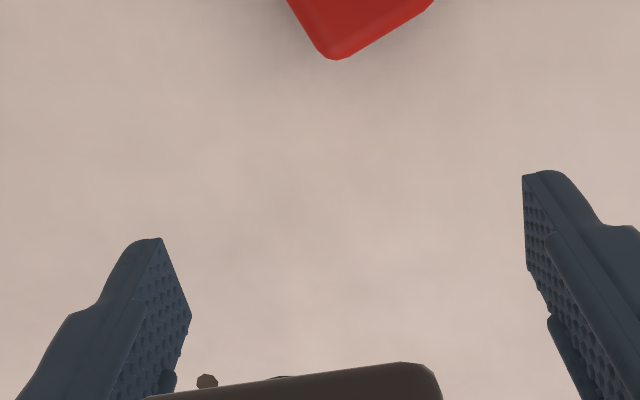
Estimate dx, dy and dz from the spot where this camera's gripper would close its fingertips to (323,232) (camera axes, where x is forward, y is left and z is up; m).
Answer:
(0.108, 0.005, -0.001)

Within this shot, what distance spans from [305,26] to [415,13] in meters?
0.04

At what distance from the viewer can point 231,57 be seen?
22.8 centimetres

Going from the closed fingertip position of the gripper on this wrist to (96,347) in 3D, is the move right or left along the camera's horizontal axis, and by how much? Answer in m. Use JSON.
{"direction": "left", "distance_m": 0.052}

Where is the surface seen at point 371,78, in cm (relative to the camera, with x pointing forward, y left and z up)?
(23.1, -2.0, 4.8)

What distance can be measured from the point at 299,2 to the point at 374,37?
0.086 feet

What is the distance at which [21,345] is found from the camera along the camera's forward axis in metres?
0.30

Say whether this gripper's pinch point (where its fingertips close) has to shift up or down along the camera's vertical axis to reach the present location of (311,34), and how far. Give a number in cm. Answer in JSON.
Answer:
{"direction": "up", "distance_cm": 6.7}

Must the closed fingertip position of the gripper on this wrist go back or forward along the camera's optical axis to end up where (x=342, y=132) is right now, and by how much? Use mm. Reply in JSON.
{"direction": "forward", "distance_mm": 84}

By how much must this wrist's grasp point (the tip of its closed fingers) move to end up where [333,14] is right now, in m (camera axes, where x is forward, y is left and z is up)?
(0.023, 0.002, 0.071)

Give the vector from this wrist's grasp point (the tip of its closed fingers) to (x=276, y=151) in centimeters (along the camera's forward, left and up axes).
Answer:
(8.9, 2.5, 3.4)

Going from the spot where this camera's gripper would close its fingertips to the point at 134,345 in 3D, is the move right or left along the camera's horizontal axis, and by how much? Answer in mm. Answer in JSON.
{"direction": "left", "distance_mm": 48}

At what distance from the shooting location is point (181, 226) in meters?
0.27

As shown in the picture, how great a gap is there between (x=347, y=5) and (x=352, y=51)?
0.01 meters

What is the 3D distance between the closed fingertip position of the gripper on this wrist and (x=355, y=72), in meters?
0.10

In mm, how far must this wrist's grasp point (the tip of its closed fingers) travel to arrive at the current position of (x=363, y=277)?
122

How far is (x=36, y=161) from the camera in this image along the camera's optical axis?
0.823 feet

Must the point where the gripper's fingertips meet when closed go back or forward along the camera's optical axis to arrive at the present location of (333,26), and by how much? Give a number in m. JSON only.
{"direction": "forward", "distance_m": 0.025}

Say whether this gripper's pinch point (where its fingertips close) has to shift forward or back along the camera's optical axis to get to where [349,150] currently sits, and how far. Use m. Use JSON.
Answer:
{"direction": "forward", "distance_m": 0.088}

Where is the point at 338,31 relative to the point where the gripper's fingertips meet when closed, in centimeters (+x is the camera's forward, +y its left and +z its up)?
(2.5, 0.1, 6.7)
